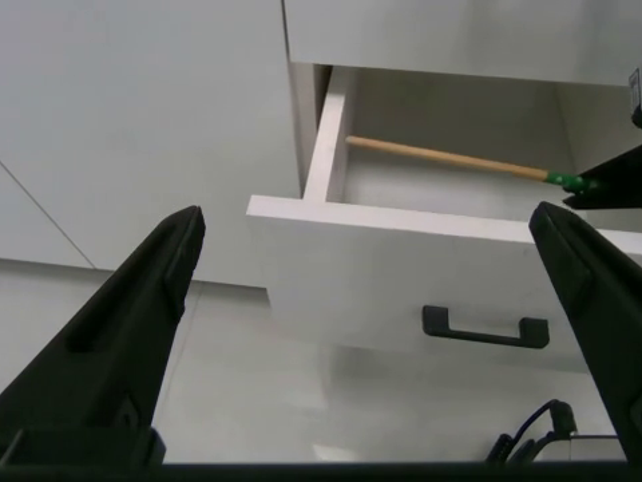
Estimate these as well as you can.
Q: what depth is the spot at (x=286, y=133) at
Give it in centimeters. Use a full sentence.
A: From the lens, the spot at (x=286, y=133) is about 41.1 cm away.
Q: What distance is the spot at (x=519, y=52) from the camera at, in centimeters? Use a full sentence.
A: The spot at (x=519, y=52) lies at roughly 32.8 cm from the camera.
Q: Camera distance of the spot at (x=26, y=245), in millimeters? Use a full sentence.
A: The z-distance from the camera to the spot at (x=26, y=245) is 597 mm.
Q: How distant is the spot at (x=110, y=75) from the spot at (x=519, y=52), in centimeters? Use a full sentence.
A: A string stretched from the spot at (x=519, y=52) to the spot at (x=110, y=75) would measure 33.8 cm.
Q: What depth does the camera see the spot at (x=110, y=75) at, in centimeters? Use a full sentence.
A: The camera sees the spot at (x=110, y=75) at a depth of 37.9 cm.
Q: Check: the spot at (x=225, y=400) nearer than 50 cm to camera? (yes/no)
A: no
